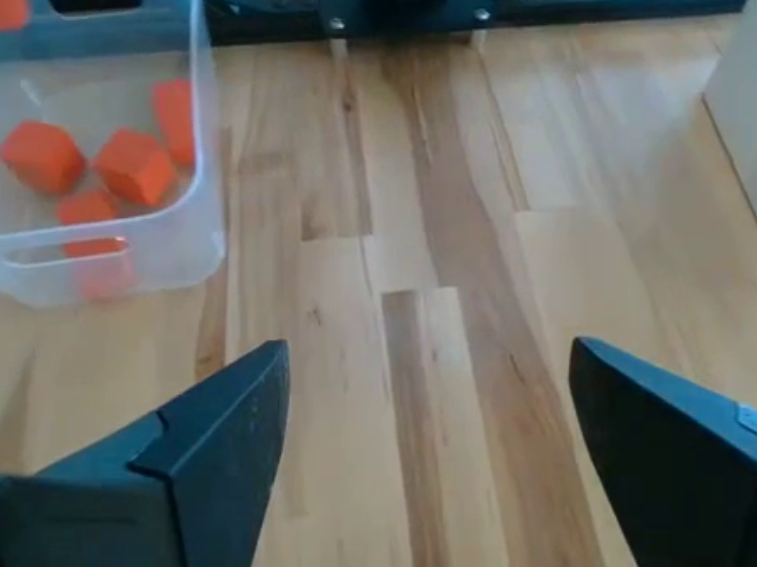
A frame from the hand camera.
Compared with the jaws, the white bin located at (70,71) is off to the left.
The fingertips would come level with the white bin located at (70,71) after a forward move of 12.6 in.
Seen from the wrist camera, the white bin located at (70,71) sits off the gripper axis vertically, at 1.9 in up.
